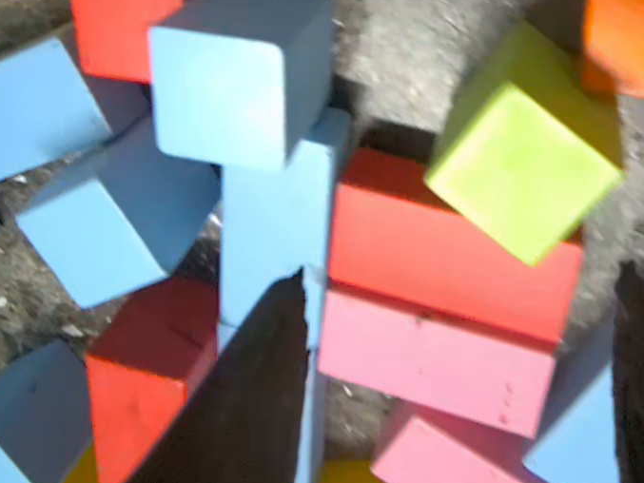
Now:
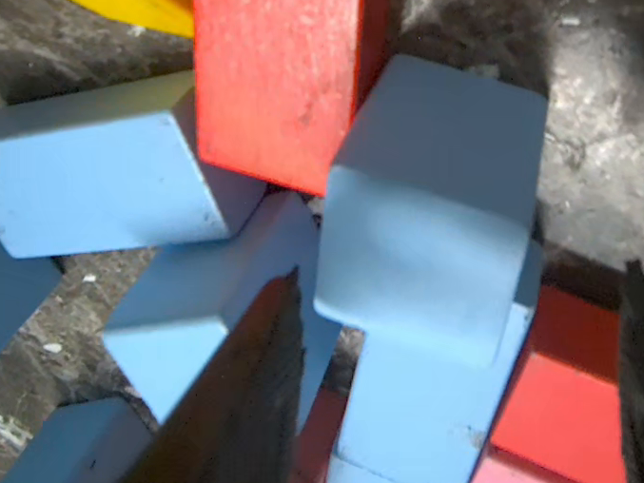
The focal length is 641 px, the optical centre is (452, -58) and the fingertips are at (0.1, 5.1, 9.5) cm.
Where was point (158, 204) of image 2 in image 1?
[55, 116]
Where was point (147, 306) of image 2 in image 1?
[49, 191]
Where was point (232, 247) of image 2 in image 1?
[116, 145]
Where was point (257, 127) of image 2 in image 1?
[120, 36]
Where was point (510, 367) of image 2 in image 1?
[330, 204]
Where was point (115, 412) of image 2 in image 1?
[54, 350]
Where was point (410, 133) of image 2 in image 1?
[218, 10]
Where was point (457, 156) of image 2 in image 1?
[245, 18]
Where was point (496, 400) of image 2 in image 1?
[324, 240]
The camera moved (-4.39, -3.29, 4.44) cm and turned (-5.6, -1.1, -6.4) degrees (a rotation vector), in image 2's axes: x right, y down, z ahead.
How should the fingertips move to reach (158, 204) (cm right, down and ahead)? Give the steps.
In image 1: (55, 116)
Lens distortion: small
With the camera's turn undone = (55, 116) rotated by (5.6, 1.1, 6.4) degrees = (66, 6)
Disparity in y = 6 - 204 = -198 px
Pixels from centre = 6 - (-58) = 64 px
Depth = (focal length · move down - pixels from centre · move ahead) / disparity = (641 · (-3.29) - 64 · 4.44) / (-198) = (-2108.89 - 284.16) / (-198) = -2393.05 / (-198) = 12.1 cm
Right of the camera ≈ -5.6 cm
Down from the camera ≈ 4.6 cm
From the fingertips = (right, down, depth) - fingertips = (-5.6, 4.6, 12.1) - (0.1, 5.1, 9.5) = (-5.7, -0.5, 2.6) cm
Between the fingers? no
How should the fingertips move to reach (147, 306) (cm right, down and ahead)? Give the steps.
In image 1: (49, 191)
Lens distortion: small
With the camera's turn undone = (49, 191) rotated by (5.6, 1.1, 6.4) degrees = (56, 76)
Disparity in y = 76 - 306 = -230 px
Pixels from centre = 76 - (-58) = 134 px
Depth = (focal length · move down - pixels from centre · move ahead) / disparity = (641 · (-3.29) - 134 · 4.44) / (-230) = (-2108.89 - 594.96) / (-230) = -2703.85 / (-230) = 11.8 cm
Right of the camera ≈ -5.6 cm
Down from the camera ≈ 6.3 cm
From the fingertips = (right, down, depth) - fingertips = (-5.6, 6.3, 11.8) - (0.1, 5.1, 9.5) = (-5.7, 1.2, 2.3) cm
Between the fingers? no
